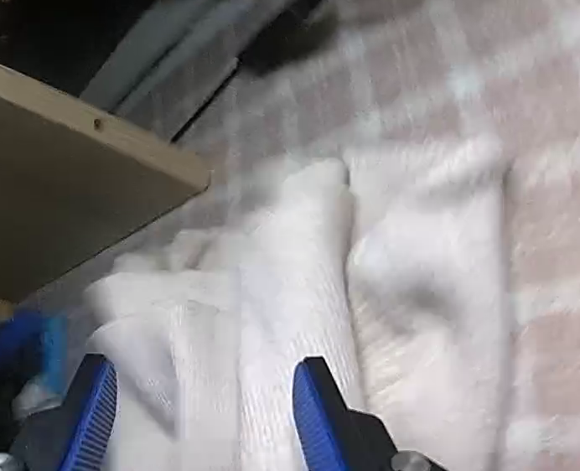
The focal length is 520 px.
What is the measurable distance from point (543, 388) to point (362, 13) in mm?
145

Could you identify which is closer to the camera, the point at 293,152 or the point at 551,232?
the point at 551,232

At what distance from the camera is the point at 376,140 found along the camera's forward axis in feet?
0.57

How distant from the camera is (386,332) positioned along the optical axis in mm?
150

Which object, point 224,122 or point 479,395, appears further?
point 224,122

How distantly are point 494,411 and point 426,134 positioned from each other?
0.279ft

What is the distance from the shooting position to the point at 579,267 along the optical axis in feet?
0.38

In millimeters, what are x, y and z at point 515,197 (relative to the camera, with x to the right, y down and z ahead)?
(62, -10, 132)

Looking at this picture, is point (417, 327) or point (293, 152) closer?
point (417, 327)

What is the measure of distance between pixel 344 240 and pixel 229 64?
13.7 cm

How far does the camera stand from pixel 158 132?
0.30 meters

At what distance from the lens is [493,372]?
0.12 m

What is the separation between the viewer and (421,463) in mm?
80

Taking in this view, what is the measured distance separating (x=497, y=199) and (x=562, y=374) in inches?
1.94

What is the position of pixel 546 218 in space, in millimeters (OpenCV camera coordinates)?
(68, -5, 125)

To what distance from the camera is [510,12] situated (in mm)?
137

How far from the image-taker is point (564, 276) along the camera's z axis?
0.388ft
